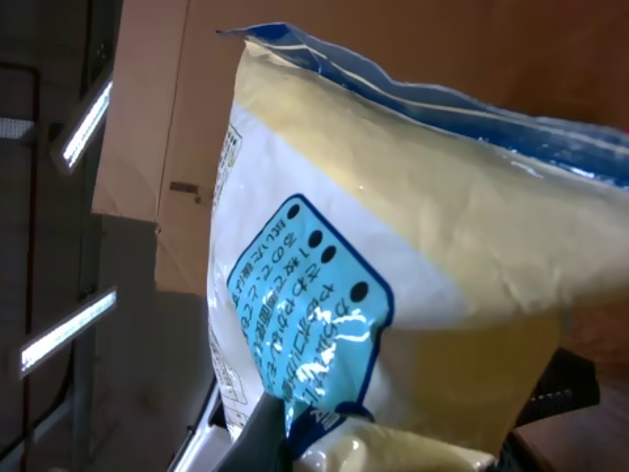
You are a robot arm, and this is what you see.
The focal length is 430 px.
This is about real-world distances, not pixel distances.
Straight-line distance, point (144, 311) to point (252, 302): 392 centimeters.
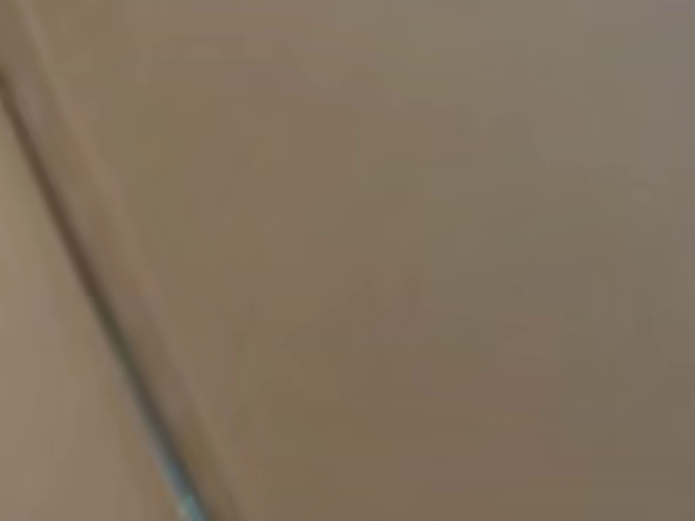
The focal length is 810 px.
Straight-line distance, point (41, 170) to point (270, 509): 42 centimeters.
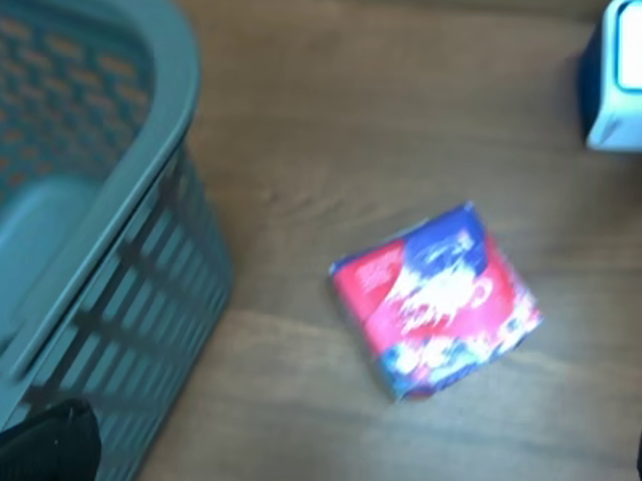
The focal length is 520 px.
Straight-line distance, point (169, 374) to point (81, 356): 14 centimeters.
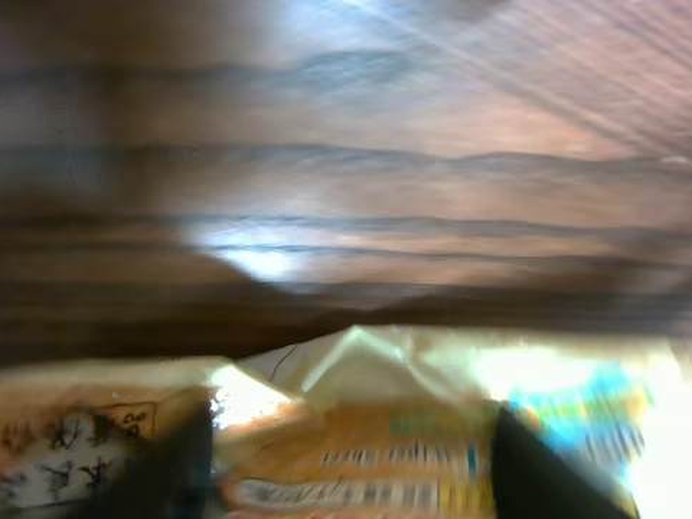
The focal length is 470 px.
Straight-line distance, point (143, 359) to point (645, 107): 14 centimeters.
